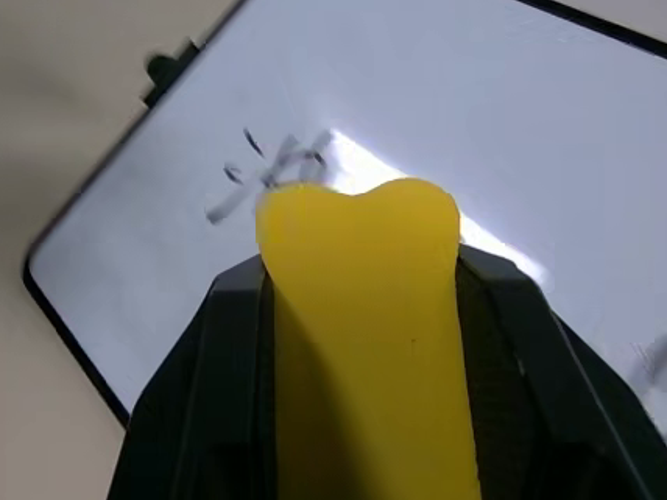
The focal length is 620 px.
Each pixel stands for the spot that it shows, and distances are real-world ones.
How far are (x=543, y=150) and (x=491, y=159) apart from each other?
0.015m

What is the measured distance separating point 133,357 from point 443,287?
0.158 meters

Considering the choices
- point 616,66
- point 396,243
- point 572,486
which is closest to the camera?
point 572,486

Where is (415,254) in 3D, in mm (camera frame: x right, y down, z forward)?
(12, 1, 95)

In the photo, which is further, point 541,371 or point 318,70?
point 318,70

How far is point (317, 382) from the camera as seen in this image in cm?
8.7

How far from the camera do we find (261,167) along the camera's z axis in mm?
224

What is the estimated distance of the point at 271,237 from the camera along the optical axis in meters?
0.094

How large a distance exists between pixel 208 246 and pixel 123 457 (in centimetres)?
16.4

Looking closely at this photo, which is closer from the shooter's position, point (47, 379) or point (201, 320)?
point (201, 320)

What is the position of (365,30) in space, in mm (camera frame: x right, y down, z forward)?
(12, -82, 227)

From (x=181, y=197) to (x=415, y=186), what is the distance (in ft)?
0.493

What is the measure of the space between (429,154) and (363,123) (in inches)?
1.07

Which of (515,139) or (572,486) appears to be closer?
(572,486)

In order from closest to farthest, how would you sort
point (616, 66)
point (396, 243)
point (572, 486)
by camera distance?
1. point (572, 486)
2. point (396, 243)
3. point (616, 66)

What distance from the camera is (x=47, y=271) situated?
24.7 cm

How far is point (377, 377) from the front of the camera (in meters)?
0.088

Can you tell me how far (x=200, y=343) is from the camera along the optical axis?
0.072 meters

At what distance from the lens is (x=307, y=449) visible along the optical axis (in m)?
0.084

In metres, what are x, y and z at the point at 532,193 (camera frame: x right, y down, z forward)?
(0.060, -0.017, 0.189)

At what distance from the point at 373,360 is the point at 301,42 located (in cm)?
17.7

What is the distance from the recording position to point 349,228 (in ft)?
0.315

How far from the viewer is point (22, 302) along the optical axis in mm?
247
